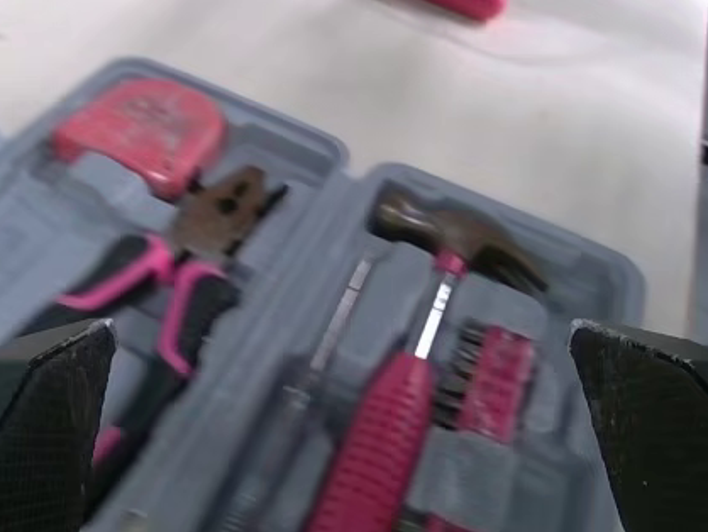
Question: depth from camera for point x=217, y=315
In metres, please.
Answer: about 0.224 metres

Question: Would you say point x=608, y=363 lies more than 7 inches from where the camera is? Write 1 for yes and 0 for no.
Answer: 0

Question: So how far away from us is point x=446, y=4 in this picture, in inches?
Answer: about 17.0 inches

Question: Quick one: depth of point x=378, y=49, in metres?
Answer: about 0.383 metres

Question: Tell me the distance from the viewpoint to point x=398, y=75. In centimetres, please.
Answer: about 37.0 centimetres

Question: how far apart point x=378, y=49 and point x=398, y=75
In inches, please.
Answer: about 1.0 inches

